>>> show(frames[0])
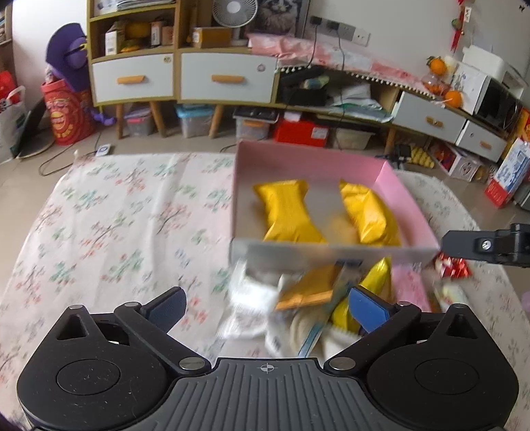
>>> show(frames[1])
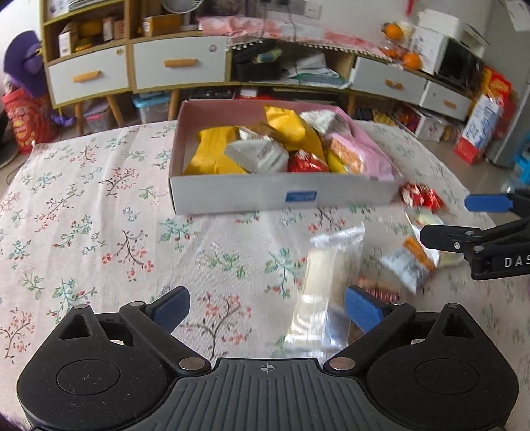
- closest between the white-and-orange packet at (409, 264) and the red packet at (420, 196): white-and-orange packet
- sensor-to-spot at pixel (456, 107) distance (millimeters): 1143
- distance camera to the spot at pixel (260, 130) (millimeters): 295
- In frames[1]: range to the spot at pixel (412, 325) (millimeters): 78
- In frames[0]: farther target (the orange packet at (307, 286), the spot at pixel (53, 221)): spot at pixel (53, 221)
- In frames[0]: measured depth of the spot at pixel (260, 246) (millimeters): 236
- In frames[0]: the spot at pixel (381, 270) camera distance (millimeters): 219
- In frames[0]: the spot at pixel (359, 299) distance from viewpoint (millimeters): 119
